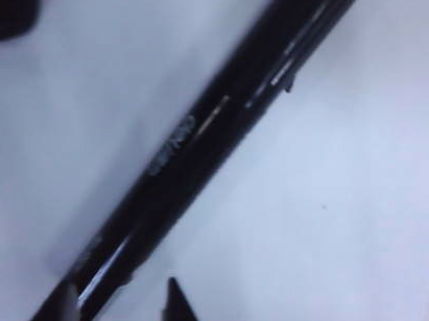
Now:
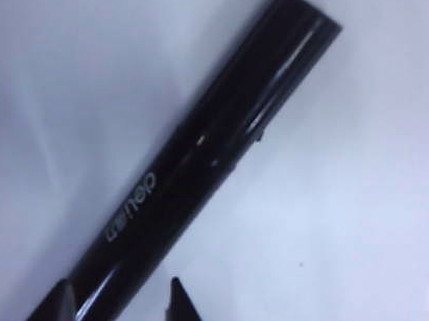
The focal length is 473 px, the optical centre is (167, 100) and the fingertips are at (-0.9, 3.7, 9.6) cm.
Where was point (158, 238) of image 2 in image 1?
[195, 174]
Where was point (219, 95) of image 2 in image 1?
[253, 45]
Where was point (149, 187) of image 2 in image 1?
[189, 127]
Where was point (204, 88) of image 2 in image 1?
[240, 41]
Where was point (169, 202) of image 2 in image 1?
[205, 143]
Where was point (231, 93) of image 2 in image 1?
[263, 43]
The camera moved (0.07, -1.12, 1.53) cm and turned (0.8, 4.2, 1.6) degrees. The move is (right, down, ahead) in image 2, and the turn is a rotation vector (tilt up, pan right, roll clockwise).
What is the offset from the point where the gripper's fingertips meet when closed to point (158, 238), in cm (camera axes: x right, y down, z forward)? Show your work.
Match in image 1: (195, 174)
Lens distortion: small
Without the rotation = (195, 174) rotated by (-0.8, -4.2, -1.6) degrees = (162, 180)
Parallax in y = 180 - 238 = -58 px
Pixels from centre = 180 - 100 = 80 px
Depth = (focal length * move down - pixels from centre * move ahead) / parallax = (473 * (-1.12) - 80 * 1.53) / (-58) = (-529.76 - 122.4) / (-58) = -652.16 / (-58) = 11.2 cm
Right of the camera = (x - centre x) * depth / focal length = (158 - 167) * 11.2 / 473 = -0.2 cm
Down from the camera = (y - centre y) * depth / focal length = (238 - 100) * 11.2 / 473 = 3.3 cm
From the fingertips = (right, down, depth) - fingertips = (-0.2, 3.3, 11.2) - (-0.9, 3.7, 9.6) = (0.7, -0.4, 1.6) cm
Is that point where the fingertips would close? no
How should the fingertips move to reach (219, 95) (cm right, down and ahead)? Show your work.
Match in image 1: (253, 45)
Lens distortion: small
Without the rotation = (253, 45) rotated by (-0.8, -4.2, -1.6) degrees = (216, 50)
Parallax in y = 50 - 95 = -45 px
Pixels from centre = 50 - 100 = -50 px
Depth = (focal length * move down - pixels from centre * move ahead) / parallax = (473 * (-1.12) - (-50) * 1.53) / (-45) = (-529.76 - (-76.5)) / (-45) = -453.26 / (-45) = 10.1 cm
Right of the camera = (x - centre x) * depth / focal length = (219 - 167) * 10.1 / 473 = 1.1 cm
Down from the camera = (y - centre y) * depth / focal length = (95 - 100) * 10.1 / 473 = -0.1 cm
From the fingertips = (right, down, depth) - fingertips = (1.1, -0.1, 10.1) - (-0.9, 3.7, 9.6) = (2.0, -3.8, 0.5) cm
Is that point where the fingertips would close? no
